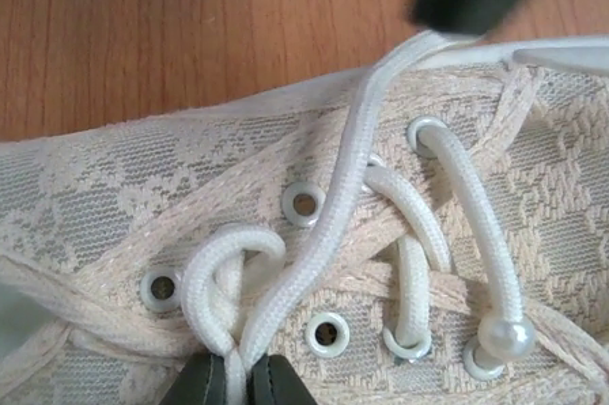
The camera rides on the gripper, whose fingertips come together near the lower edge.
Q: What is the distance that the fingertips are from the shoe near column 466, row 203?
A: 54mm, roughly.
